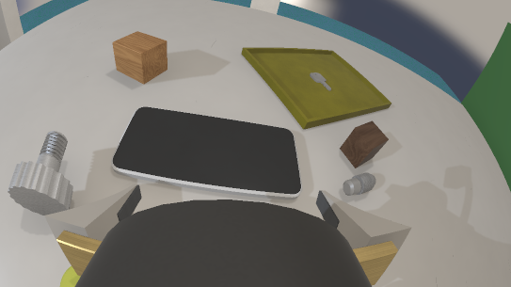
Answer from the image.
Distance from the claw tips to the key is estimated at 0.257 metres.
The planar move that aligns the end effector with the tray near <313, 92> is 0.109 metres to the right and 0.028 metres up.
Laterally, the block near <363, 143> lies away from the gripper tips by 0.127 metres to the right.
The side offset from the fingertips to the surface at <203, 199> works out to 0.019 metres to the left.
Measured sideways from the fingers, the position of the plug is 0.112 metres to the right.
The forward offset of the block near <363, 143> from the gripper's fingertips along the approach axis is 0.084 metres.
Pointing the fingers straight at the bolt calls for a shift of 0.112 metres to the left and 0.004 metres up.
